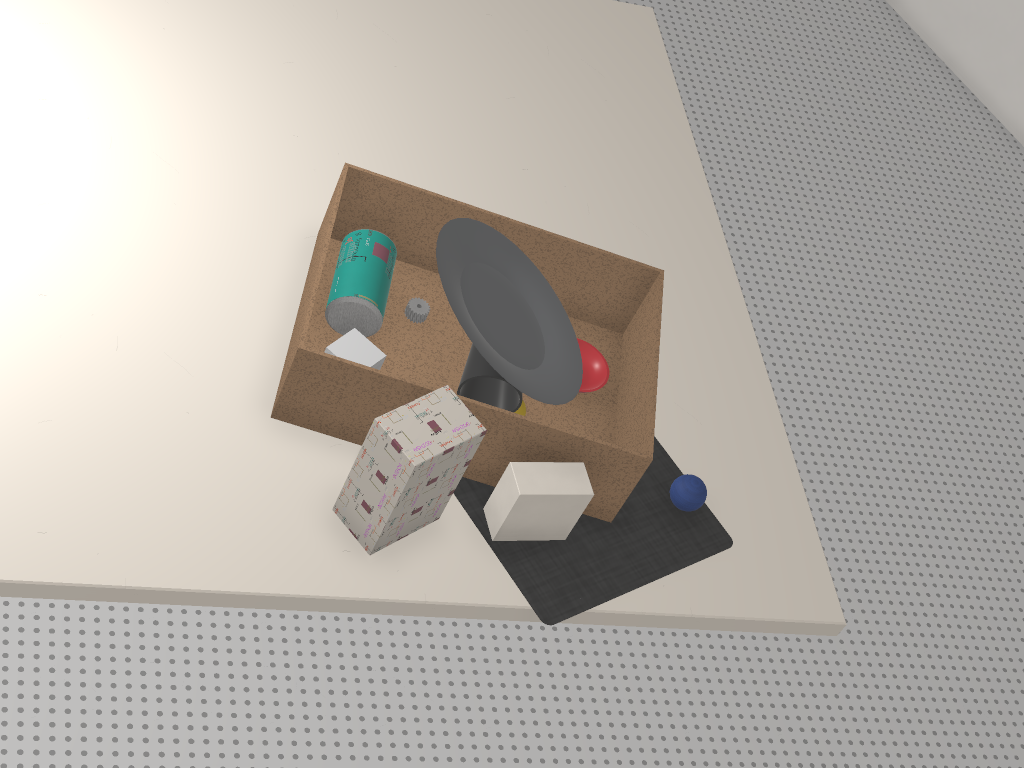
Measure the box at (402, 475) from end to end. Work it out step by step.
Physical size ~ 19.3 cm
Edges: (363, 547), (450, 388)
Size in the image = sqrt((450 - 363)**2 + (547 - 388)**2) = 181 px
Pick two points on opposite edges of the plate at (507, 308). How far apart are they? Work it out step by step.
Physical size ~ 24.2 cm
Edges: (445, 224), (573, 398)
Size in the image = sqrt((573 - 445)**2 + (398 - 224)**2) = 216 px
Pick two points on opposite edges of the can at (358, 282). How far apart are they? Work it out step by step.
Physical size ~ 6.5 cm
Edges: (333, 277), (389, 289)
Size in the image = sqrt((389 - 333)**2 + (289 - 277)**2) = 57 px
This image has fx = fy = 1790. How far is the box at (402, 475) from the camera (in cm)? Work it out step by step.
Depth = focal length * physical size / size in the image = 1790 * 19.3 / 181 = 190.9 cm
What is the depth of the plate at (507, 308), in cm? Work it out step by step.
Depth = focal length * physical size / size in the image = 1790 * 24.2 / 216 = 200.5 cm
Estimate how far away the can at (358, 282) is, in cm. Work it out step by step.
Depth = focal length * physical size / size in the image = 1790 * 6.5 / 57 = 204.1 cm
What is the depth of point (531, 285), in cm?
209.2
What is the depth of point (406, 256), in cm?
216.1
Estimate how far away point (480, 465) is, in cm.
197.4
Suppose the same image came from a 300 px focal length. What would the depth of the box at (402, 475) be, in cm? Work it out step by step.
Depth = focal length * physical size / size in the image = 300 * 19.3 / 181 = 32.0 cm
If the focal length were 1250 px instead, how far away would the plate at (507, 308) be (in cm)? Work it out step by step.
Depth = focal length * physical size / size in the image = 1250 * 24.2 / 216 = 140.0 cm
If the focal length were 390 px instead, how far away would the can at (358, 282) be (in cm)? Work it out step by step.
Depth = focal length * physical size / size in the image = 390 * 6.5 / 57 = 44.5 cm
